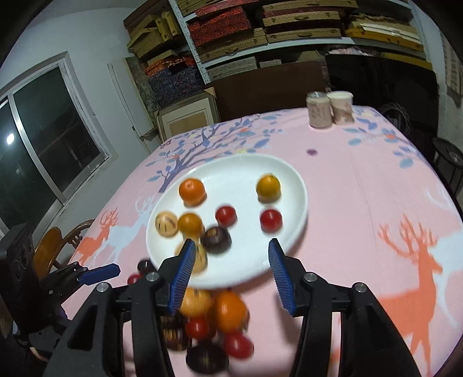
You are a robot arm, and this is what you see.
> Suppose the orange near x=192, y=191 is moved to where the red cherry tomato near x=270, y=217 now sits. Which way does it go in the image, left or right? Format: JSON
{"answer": "right"}
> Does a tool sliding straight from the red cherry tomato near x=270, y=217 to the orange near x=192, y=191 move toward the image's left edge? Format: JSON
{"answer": "yes"}
